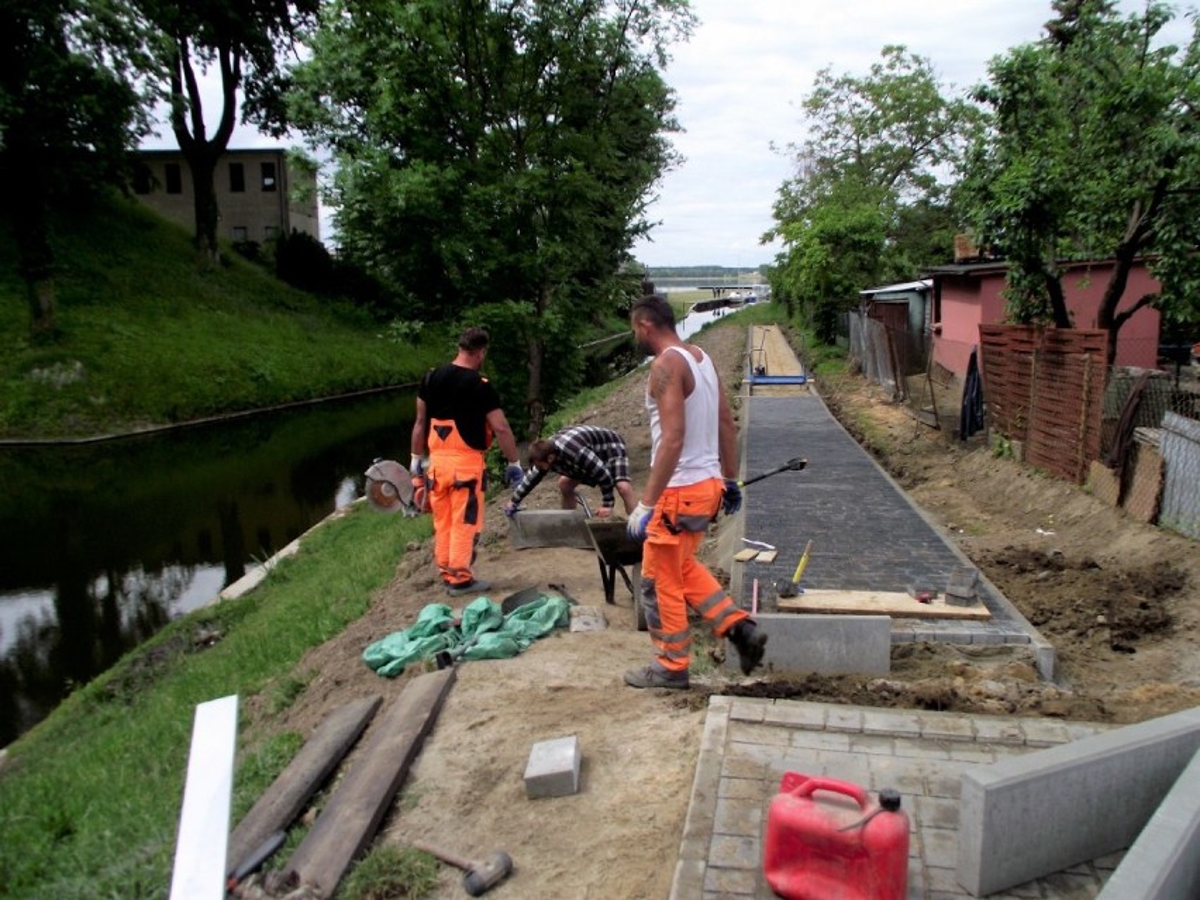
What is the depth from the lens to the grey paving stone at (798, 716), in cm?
447.7
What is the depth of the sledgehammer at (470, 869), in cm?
353.1
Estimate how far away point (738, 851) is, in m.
3.443
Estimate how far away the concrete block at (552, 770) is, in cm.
400.4
